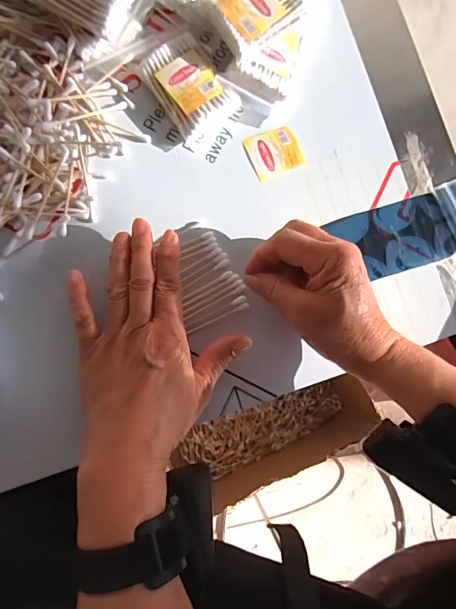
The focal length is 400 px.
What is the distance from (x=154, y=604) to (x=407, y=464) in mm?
188

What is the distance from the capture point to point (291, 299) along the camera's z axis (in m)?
0.28

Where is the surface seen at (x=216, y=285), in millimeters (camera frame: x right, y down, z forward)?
(-9, -16, 327)

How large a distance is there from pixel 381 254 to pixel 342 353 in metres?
0.13

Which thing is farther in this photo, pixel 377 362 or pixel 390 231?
pixel 390 231

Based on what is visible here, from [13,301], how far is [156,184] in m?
0.15

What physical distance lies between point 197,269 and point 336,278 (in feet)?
0.38

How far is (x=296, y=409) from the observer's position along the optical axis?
0.76 metres

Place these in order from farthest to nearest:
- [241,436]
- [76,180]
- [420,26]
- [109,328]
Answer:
[420,26], [241,436], [76,180], [109,328]

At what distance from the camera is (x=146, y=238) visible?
30.2cm

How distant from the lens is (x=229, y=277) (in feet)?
1.08

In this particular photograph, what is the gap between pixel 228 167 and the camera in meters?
0.34

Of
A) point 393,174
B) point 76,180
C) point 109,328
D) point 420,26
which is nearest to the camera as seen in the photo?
point 109,328

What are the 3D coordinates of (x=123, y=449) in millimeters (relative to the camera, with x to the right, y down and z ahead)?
(-65, 90, 251)

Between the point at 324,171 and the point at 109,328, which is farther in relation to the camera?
the point at 324,171

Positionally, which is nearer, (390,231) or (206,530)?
(206,530)

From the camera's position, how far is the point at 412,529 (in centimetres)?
77.1

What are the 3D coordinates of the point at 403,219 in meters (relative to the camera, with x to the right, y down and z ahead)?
(0.156, -0.075, 0.359)

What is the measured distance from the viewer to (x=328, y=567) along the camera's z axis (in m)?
0.79

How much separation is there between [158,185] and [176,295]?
10.2cm

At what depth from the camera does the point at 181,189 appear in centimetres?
33.9

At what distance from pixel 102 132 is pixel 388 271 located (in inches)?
10.52

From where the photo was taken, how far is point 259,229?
1.108 ft
